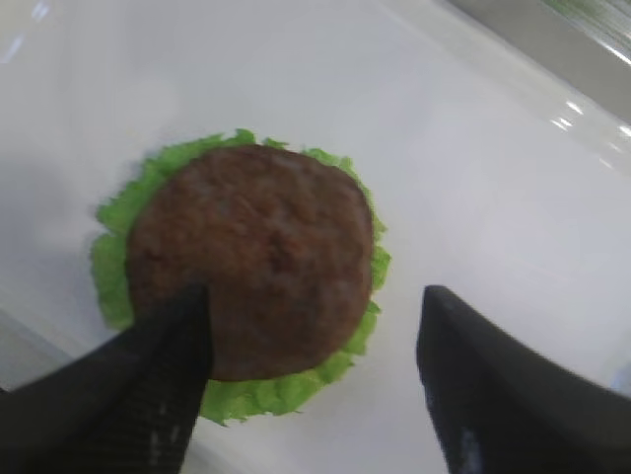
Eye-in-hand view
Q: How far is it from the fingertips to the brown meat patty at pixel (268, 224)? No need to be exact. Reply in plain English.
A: My estimate: 6 centimetres.
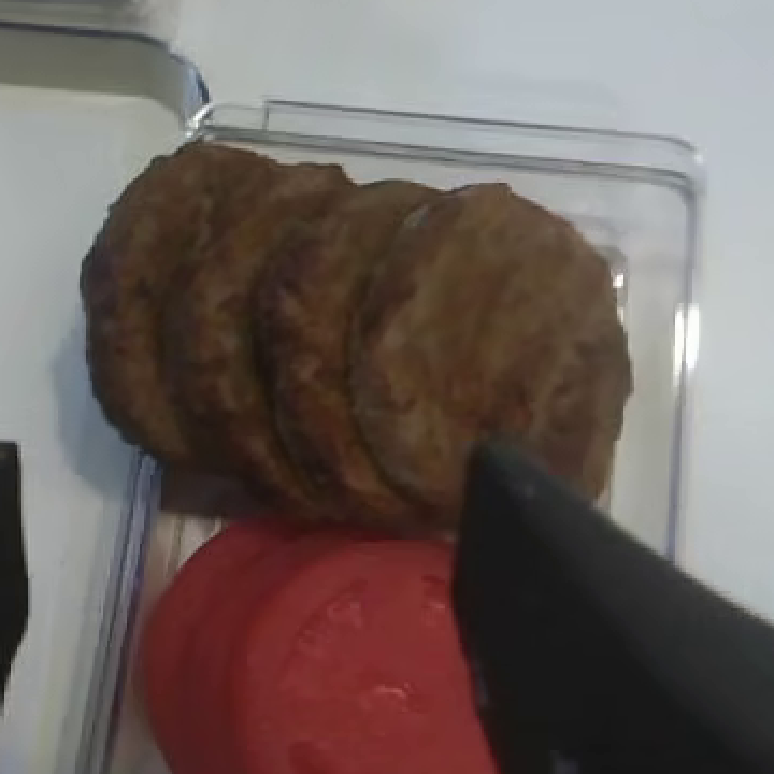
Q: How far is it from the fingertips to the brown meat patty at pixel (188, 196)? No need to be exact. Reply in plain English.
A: My estimate: 15 centimetres.
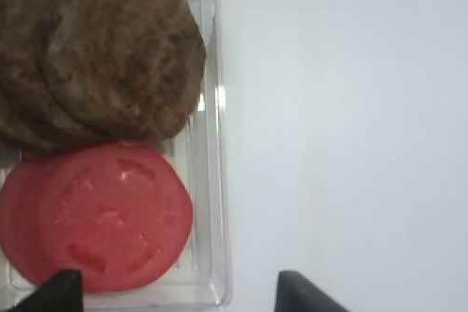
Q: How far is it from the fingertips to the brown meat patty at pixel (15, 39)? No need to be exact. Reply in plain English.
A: My estimate: 15 centimetres.
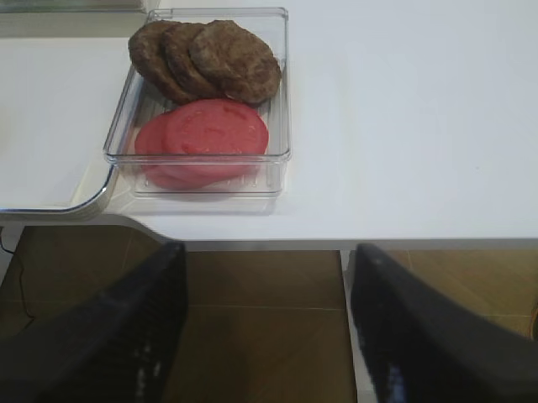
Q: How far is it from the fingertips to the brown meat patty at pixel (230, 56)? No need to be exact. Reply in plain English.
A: My estimate: 28 centimetres.
